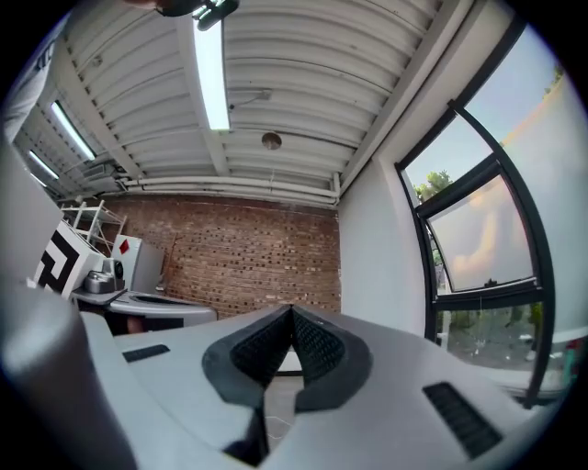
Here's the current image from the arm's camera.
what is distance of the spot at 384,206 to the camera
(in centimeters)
121.4

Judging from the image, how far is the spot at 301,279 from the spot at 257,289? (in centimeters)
58.7

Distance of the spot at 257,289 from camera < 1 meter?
no

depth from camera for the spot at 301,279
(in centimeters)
179.8

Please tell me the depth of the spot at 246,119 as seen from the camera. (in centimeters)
123.0

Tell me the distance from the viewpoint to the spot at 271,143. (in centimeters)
114.5

